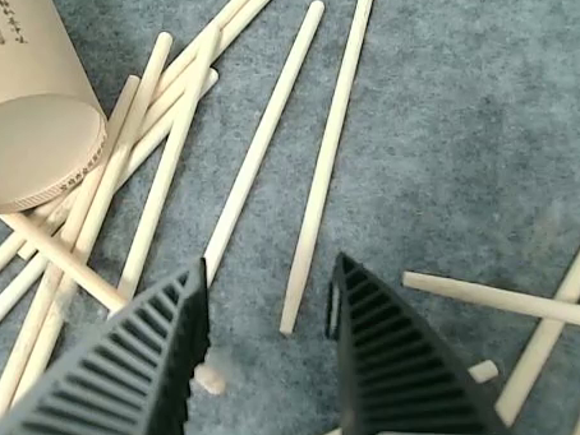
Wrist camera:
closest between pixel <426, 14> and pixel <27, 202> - Pixel <27, 202>
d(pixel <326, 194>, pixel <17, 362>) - 11.0cm
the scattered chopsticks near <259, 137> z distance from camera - 20.0cm
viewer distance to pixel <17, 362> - 17.4cm
